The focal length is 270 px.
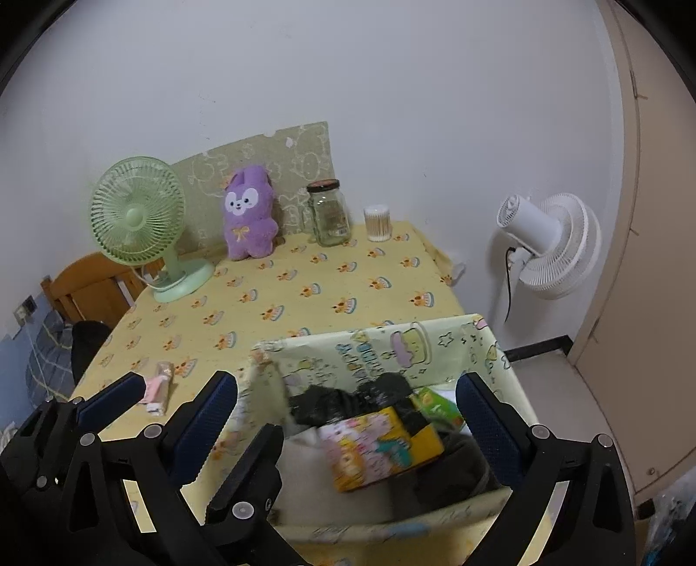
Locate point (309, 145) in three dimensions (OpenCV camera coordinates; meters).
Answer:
(-0.087, -0.362, 0.558)

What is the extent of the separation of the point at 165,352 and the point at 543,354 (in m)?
1.459

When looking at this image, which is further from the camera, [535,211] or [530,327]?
[530,327]

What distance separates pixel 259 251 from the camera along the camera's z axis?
0.586m

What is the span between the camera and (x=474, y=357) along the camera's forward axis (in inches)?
7.95

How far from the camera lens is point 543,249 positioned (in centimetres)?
50.8

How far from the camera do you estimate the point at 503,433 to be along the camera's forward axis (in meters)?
0.066

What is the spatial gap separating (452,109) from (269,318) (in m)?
0.630

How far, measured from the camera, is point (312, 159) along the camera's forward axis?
0.578 meters

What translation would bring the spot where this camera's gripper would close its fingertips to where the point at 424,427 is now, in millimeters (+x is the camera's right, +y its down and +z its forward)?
(51, 49, 29)

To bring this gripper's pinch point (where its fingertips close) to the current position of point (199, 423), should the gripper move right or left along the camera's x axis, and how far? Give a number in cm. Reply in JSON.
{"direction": "left", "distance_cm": 5.1}

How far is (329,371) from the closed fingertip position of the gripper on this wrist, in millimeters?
99

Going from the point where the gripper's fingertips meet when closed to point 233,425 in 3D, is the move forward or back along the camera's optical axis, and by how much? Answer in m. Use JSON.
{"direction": "forward", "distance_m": 0.020}

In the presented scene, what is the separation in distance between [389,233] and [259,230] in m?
0.292

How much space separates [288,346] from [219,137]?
0.601 metres

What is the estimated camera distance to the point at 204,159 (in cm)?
55.1

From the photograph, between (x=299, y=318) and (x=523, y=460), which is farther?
(x=299, y=318)

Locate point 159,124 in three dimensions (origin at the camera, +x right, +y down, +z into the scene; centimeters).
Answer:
(-49.5, -46.3, 46.8)

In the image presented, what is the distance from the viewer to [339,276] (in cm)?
47.5

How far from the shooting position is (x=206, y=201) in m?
0.618

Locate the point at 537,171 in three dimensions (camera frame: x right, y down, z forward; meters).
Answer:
(0.560, -0.372, 0.569)

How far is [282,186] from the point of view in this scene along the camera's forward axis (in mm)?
613

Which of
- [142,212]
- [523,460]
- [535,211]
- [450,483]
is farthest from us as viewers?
[535,211]

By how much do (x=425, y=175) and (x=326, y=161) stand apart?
24.7 centimetres

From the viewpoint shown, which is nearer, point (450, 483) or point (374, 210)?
point (450, 483)

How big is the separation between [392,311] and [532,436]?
31.8cm

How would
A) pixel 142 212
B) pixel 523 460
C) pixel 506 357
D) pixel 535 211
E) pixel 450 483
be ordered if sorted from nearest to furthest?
pixel 523 460
pixel 450 483
pixel 142 212
pixel 535 211
pixel 506 357
